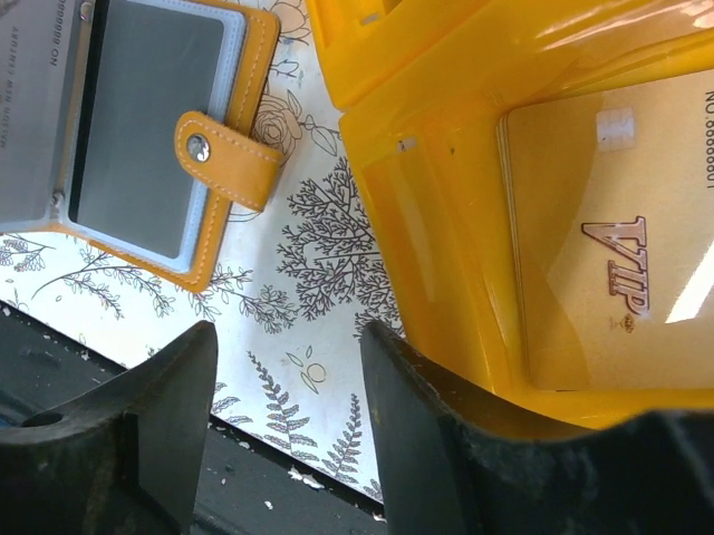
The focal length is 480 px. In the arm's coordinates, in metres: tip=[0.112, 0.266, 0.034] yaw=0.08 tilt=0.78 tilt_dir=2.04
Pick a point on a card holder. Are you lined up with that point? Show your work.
Card holder: pixel (239, 169)
Where the gripper would land if it went straight down: (319, 309)
Gap right in the image ≈ -0.024 m
Gap up in the image ≈ 0.051 m
Image right, in the arm's axes = (cos(yaw), sin(yaw)) = (cos(0.08), sin(0.08)) = (0.997, 0.080)
Image up, in the arm's axes = (-sin(yaw), cos(yaw)) = (-0.080, 0.997)
Move = gap right × image right + gap up × image up = -0.024 × (0.997, 0.080) + 0.051 × (-0.080, 0.997) = (-0.028, 0.049) m
Goal = tip + move = (0.112, 0.266) + (-0.028, 0.049) = (0.084, 0.315) m
Length of the move = √((-0.028)² + 0.049²) = 0.056 m
Lined up (within 0.02 m)? 0.056 ≥ 0.02, so no
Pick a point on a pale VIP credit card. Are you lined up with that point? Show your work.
Pale VIP credit card: pixel (626, 158)
Where the gripper would land if it went straight down: (319, 309)
Gap right in the image ≈ 0.090 m
Gap up in the image ≈ 0.051 m
Image right, in the arm's axes = (cos(yaw), sin(yaw)) = (cos(0.08), sin(0.08)) = (0.997, 0.080)
Image up, in the arm's axes = (-sin(yaw), cos(yaw)) = (-0.080, 0.997)
Move = gap right × image right + gap up × image up = 0.090 × (0.997, 0.080) + 0.051 × (-0.080, 0.997) = (0.086, 0.058) m
Goal = tip + move = (0.112, 0.266) + (0.086, 0.058) = (0.198, 0.324) m
Length of the move = √(0.086² + 0.058²) = 0.104 m
Lined up (within 0.02 m)? 0.104 ≥ 0.02, so no
